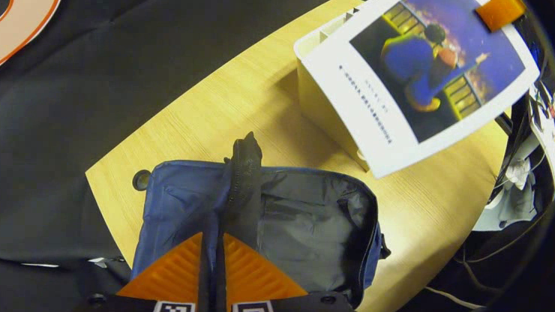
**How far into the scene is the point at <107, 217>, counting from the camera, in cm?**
45.0

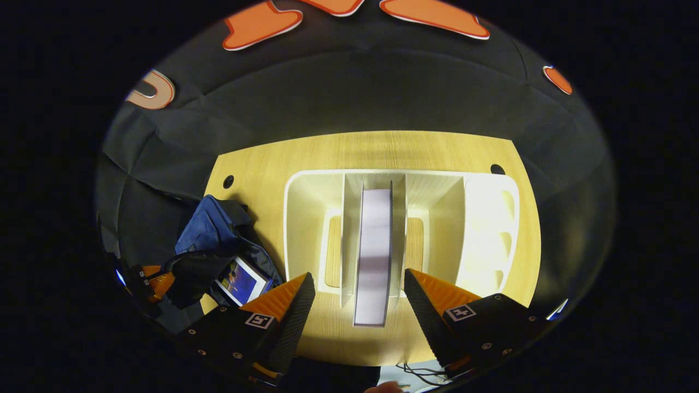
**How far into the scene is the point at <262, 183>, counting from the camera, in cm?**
45.7

